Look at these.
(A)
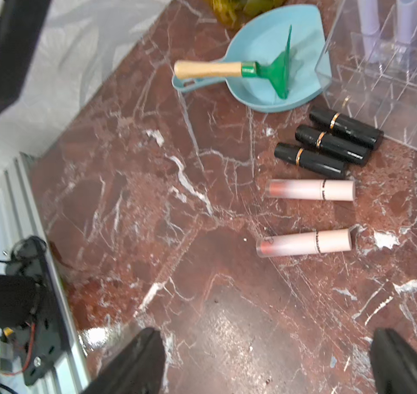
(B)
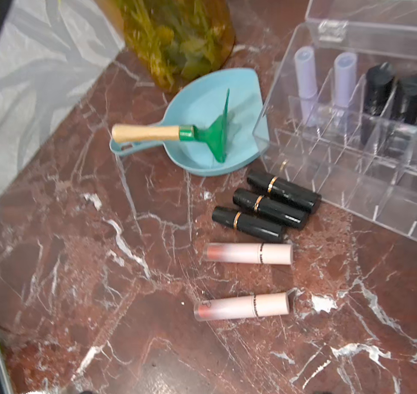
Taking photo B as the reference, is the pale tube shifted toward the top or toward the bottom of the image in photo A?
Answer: Toward the top
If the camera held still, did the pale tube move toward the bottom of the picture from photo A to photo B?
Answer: Yes
